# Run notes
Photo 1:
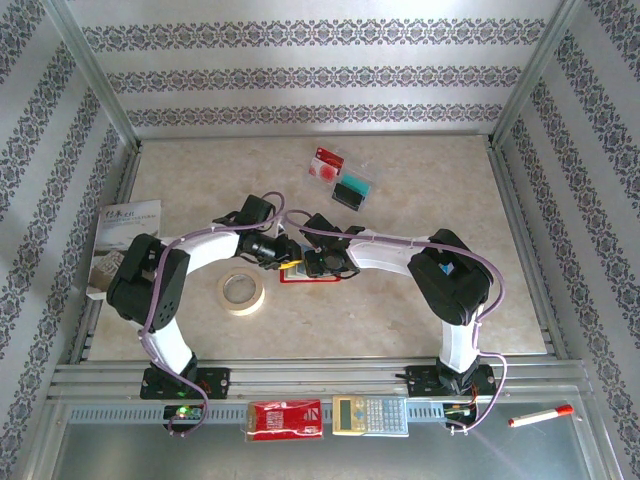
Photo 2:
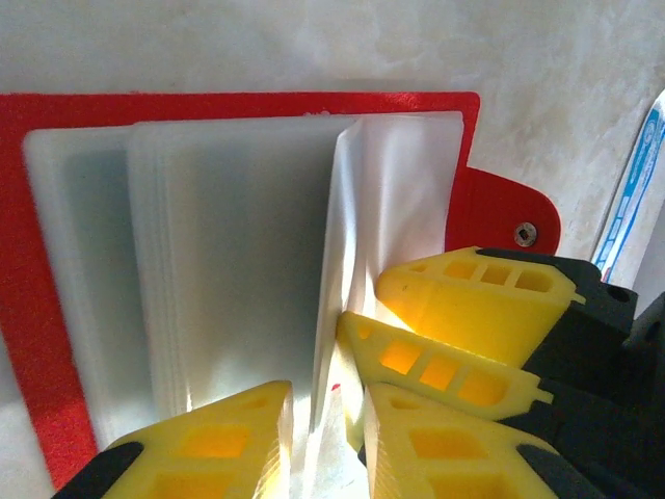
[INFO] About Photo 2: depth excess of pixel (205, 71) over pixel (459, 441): 0.020 m.
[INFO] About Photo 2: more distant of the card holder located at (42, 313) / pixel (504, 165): Pixel (504, 165).
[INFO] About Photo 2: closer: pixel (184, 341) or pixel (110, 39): Pixel (110, 39).
